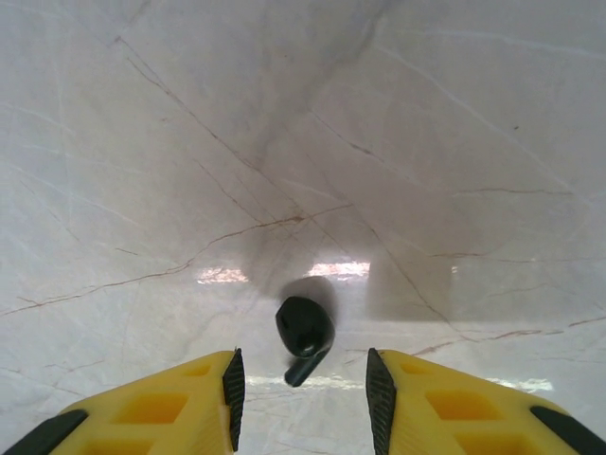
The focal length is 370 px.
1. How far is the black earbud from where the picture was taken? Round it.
4 inches
